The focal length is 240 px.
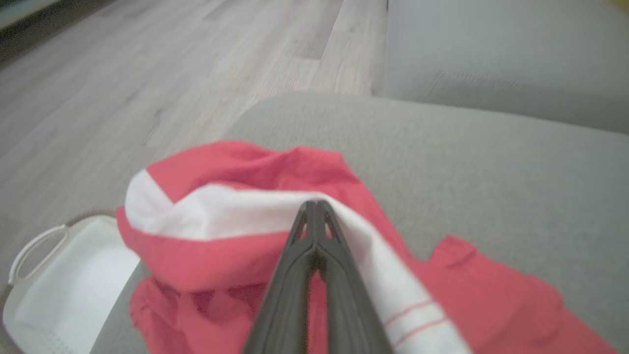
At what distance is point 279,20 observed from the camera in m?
1.263

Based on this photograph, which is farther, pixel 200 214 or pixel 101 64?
pixel 101 64

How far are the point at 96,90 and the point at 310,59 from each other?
883 millimetres

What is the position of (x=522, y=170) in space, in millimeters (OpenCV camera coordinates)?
(184, -16, 208)

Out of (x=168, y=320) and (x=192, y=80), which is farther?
(x=192, y=80)

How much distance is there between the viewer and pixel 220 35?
1171 mm

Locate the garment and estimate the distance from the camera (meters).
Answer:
[206,265], 0.131 meters

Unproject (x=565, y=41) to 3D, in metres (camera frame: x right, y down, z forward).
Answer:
(0.434, -0.255, 0.387)

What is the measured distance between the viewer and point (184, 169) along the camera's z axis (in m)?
0.169

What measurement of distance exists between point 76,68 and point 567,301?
163.8 cm

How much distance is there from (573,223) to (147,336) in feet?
0.972

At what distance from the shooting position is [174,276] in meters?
0.132

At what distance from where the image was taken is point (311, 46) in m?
1.097

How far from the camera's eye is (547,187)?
19.5 centimetres

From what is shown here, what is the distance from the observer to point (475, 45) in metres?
0.395

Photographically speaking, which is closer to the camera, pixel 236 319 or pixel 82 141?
pixel 236 319

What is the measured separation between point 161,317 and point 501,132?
0.327 m

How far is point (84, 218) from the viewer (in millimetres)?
437
